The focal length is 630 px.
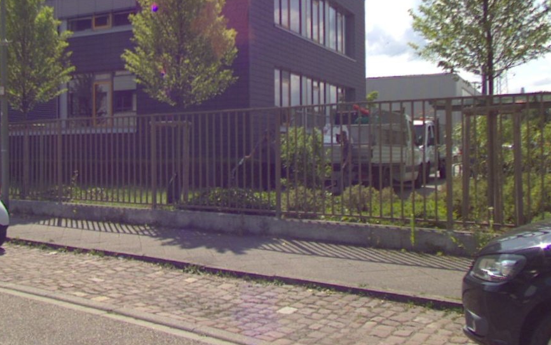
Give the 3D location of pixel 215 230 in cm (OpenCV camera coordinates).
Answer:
(-97, 89, 1014)

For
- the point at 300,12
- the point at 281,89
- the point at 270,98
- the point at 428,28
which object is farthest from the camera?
the point at 300,12

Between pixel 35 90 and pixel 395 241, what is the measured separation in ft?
32.3

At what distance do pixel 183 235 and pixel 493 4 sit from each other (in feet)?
18.0

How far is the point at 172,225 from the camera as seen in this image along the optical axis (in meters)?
10.6

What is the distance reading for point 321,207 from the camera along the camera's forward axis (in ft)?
31.7

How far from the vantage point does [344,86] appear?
32.6 m

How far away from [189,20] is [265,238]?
460 cm

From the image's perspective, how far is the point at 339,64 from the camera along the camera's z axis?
3166cm

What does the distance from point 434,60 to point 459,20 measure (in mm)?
664

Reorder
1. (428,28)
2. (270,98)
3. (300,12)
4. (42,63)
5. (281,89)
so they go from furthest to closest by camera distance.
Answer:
(300,12) > (281,89) > (270,98) > (42,63) > (428,28)

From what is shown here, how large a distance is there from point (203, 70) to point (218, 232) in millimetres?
3534

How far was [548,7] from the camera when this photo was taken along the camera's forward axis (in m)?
9.21

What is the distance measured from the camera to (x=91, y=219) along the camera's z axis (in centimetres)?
1162

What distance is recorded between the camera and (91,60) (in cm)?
2396

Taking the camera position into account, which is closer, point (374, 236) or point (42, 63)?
point (374, 236)

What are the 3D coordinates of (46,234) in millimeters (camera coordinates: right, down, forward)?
(-3829, 1029, 10243)

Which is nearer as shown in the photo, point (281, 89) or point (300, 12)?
point (281, 89)

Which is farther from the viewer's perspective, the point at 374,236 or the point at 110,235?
the point at 110,235

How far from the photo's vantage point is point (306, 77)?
90.0ft

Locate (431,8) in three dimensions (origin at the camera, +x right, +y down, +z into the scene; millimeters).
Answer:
(2360, -2465, 10213)

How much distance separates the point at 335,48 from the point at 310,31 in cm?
386

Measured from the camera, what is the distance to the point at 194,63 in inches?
476
